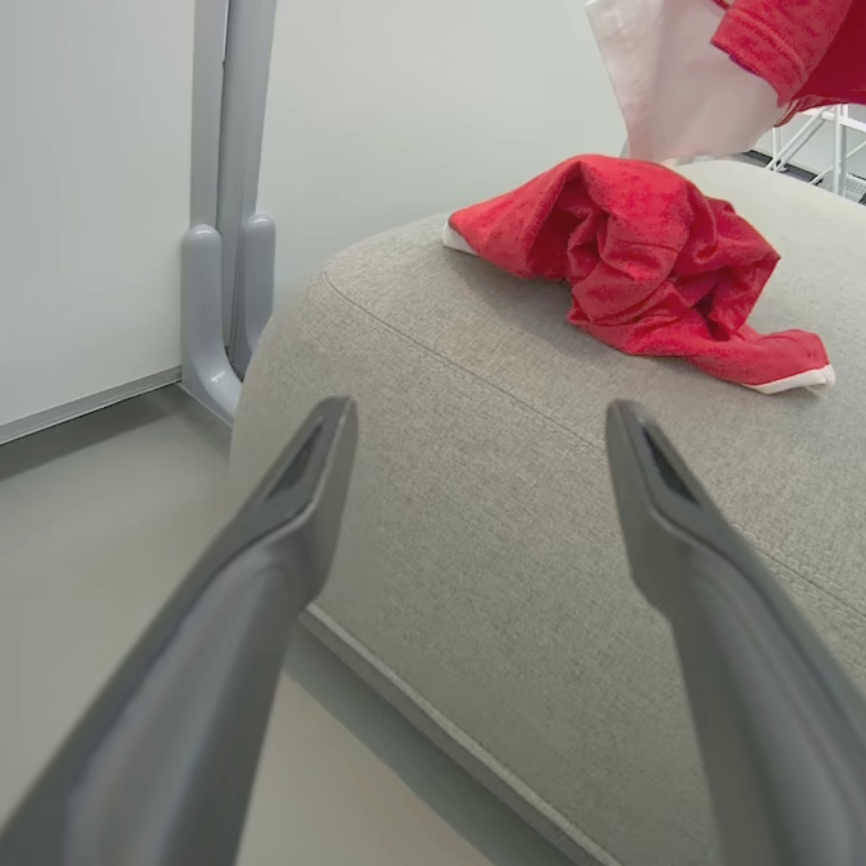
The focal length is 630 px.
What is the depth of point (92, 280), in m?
0.54
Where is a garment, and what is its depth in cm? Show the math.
Position in the image: (606, 228)
Opposite edges: (614, 347), (702, 194)
Size in the image = √((702 - 614)² + (347 - 194)²) = 177 px
True size ≈ 8.9 cm
Distance from the camera = focal length × true size / size in the image = 630 × 8.9 / 177 = 31.7 cm
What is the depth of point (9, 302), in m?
0.49
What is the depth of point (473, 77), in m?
0.82
